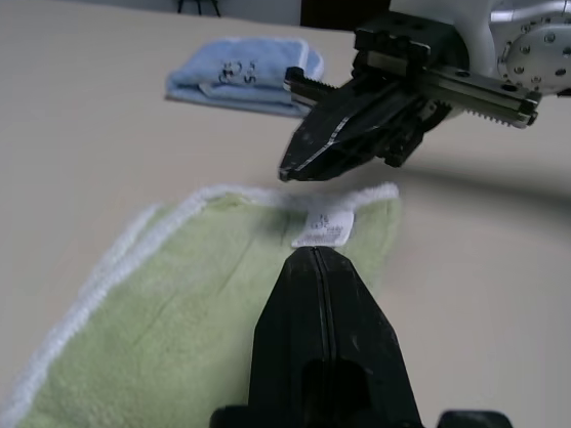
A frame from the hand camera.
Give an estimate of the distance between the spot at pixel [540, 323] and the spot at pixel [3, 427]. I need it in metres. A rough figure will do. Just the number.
0.27
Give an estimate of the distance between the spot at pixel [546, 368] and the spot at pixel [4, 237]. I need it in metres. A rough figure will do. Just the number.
0.33
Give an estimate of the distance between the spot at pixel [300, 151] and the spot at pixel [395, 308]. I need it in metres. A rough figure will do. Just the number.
0.12
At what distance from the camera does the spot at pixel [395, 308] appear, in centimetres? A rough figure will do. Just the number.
23
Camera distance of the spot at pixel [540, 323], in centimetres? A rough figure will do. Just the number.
23
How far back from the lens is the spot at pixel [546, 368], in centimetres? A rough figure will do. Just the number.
20
